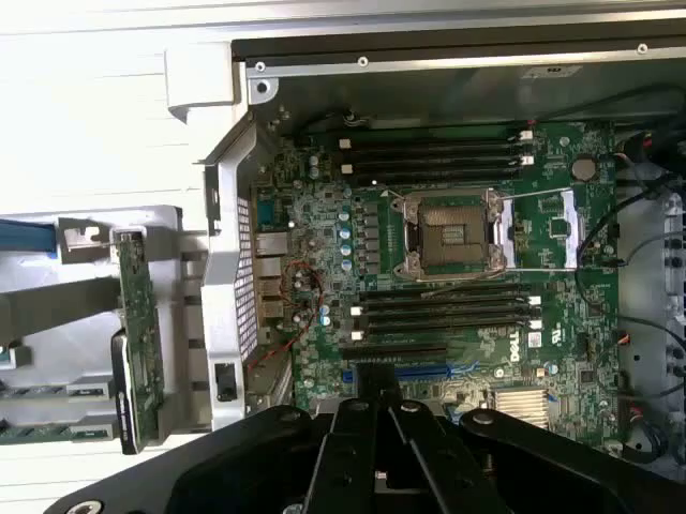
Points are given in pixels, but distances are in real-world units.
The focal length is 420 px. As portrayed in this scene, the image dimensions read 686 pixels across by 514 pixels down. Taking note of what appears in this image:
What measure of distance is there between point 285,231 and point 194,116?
137 mm

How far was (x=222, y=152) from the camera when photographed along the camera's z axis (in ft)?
0.727

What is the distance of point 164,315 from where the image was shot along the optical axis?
37.5 centimetres

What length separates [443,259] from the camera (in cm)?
35.9

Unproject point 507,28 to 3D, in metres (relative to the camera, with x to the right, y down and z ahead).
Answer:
(0.085, -0.121, 0.215)

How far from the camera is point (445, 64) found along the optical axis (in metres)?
0.210

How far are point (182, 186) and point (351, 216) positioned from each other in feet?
0.509

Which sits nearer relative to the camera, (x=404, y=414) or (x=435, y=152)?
(x=404, y=414)

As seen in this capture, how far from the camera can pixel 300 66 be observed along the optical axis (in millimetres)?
206

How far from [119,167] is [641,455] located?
52.5 centimetres

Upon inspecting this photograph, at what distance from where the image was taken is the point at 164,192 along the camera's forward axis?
1.242 feet

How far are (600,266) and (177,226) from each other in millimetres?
371

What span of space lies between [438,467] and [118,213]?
370mm

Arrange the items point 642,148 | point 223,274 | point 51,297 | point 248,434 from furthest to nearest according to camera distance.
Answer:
point 642,148 → point 51,297 → point 223,274 → point 248,434

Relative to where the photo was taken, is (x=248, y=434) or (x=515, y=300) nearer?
(x=248, y=434)

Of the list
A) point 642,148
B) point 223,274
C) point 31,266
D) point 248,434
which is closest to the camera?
point 248,434

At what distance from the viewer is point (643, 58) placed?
226 mm

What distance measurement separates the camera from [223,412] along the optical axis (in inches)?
8.37

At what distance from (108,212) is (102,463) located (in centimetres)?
23.2

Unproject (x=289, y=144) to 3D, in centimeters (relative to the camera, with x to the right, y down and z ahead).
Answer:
(-4.4, -10.0, 35.8)

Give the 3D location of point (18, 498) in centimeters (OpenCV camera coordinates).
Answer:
(-30.0, 22.0, 38.8)

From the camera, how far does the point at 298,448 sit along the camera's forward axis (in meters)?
0.099
